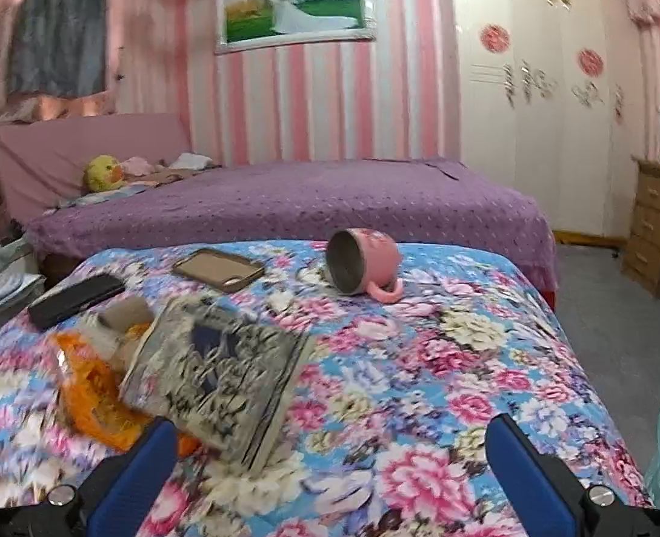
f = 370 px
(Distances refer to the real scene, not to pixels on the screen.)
The straight-line distance between pixel (409, 60) and pixel (537, 182) is 4.5 ft.
Between pixel (259, 161) and pixel (192, 285), the distance is 9.0 ft.
In this image, the depth of pixel (409, 60) is roughly 8.5 ft.
When pixel (310, 471) and pixel (259, 161) are compared by camera distance, the farther is pixel (259, 161).
Weighing pixel (192, 285) against pixel (537, 182) for camera distance, the nearer is pixel (192, 285).
Pixel (125, 29) has a depth from the camera of 6.8 ft.
